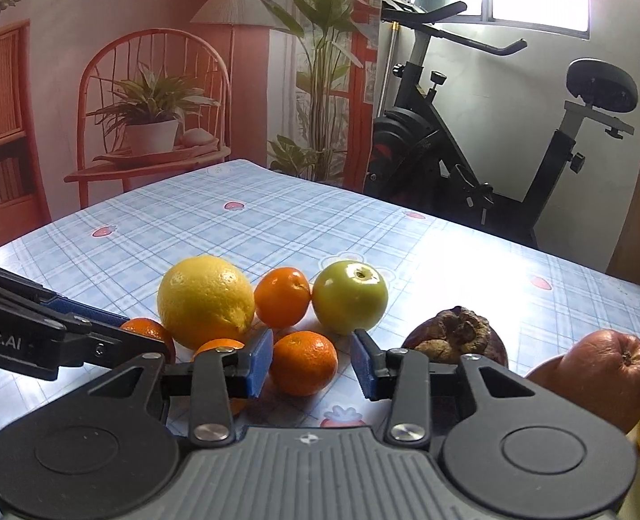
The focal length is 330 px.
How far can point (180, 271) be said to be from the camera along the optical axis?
0.568ft

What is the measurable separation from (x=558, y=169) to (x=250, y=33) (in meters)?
0.889

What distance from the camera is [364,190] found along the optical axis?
129.8 centimetres

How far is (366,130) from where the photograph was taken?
108.1 centimetres

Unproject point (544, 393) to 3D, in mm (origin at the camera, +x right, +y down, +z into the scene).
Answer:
(54, 32, 62)

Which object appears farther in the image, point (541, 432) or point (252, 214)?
point (252, 214)

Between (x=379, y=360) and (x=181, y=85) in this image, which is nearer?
(x=379, y=360)

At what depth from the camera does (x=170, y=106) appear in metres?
0.730

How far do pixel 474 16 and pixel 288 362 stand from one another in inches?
62.37

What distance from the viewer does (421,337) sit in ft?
0.484

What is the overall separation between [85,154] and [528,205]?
117.5 cm

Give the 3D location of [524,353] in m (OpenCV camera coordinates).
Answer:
(0.145, 0.066, 0.198)

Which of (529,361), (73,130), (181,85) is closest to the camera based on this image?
(529,361)

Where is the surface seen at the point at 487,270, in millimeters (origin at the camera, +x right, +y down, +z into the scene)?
(163, 11, 296)

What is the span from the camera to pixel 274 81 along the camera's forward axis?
0.847m

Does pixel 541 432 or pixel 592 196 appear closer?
pixel 541 432

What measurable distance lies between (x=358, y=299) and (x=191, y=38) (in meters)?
0.828

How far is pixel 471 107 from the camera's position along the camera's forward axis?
3.701 feet

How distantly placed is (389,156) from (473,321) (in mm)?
1126

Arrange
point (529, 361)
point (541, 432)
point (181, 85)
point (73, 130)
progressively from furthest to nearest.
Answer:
point (181, 85) → point (73, 130) → point (529, 361) → point (541, 432)

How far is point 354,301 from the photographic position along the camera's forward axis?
0.627 ft

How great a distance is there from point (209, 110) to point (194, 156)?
13.1cm

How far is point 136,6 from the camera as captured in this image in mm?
545
